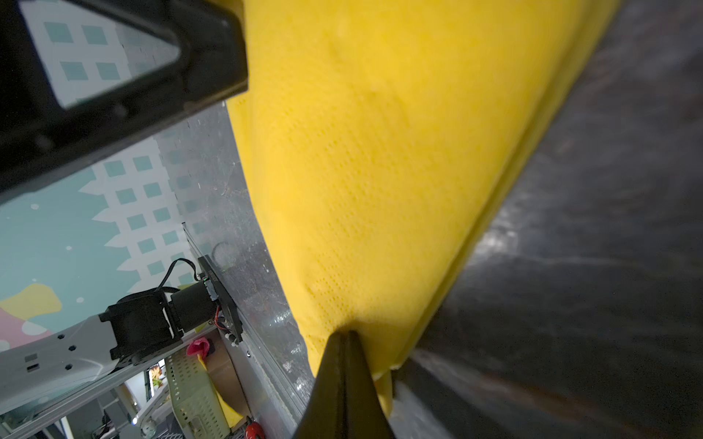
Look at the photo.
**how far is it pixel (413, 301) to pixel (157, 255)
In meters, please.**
about 0.750 meters

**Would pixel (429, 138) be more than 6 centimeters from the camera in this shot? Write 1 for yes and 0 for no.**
0

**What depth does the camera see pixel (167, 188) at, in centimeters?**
about 61.2 centimeters

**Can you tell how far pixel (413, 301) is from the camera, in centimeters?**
about 6.5 centimeters

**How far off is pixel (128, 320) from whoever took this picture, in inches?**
about 12.7 inches

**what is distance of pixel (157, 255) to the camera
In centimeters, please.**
about 62.2 centimeters

